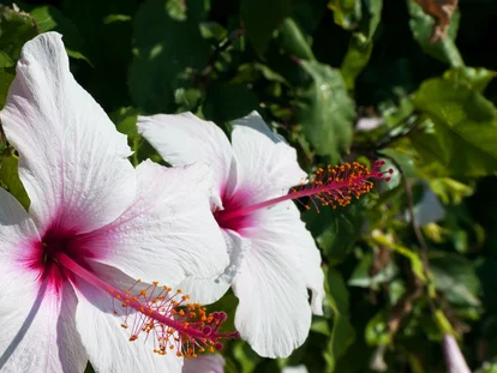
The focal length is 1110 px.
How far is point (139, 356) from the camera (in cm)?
32.7
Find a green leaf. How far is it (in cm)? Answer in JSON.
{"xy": [339, 319], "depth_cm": 48.1}
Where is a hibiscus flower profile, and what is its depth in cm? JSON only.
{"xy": [37, 277], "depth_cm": 32.7}
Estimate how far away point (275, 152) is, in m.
0.403
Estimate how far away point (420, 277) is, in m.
0.578
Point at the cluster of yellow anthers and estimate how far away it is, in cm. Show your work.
Position in the image: (169, 320)
Edge pixels: (111, 294), (233, 337)
Size in pixels = √((233 − 111)² + (337 − 294)²) = 129 px
True size ≈ 3.9 cm
Distance = focal length × true size ÷ size in pixels = 1110 × 3.9 ÷ 129 = 33.6 cm
